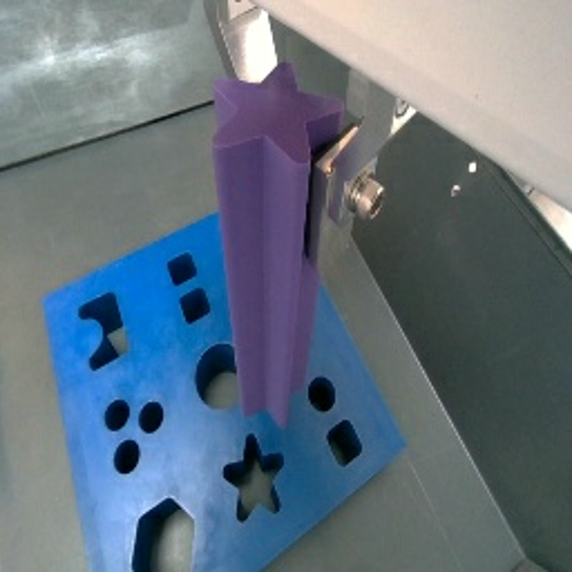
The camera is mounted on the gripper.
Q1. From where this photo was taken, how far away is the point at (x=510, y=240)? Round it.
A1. 27 centimeters

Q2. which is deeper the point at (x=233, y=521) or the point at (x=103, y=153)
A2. The point at (x=103, y=153)

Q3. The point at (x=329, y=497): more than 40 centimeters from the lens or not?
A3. No

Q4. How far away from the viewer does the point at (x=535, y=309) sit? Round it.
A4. 26 centimeters

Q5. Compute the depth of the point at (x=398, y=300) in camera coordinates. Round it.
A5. 37 centimeters

